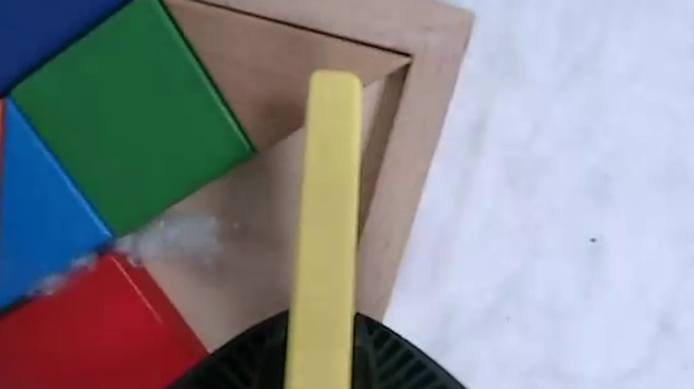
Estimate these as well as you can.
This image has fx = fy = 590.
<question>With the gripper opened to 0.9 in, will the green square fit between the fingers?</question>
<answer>no</answer>
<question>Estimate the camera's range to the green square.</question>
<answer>I'd estimate 4.5 in.</answer>
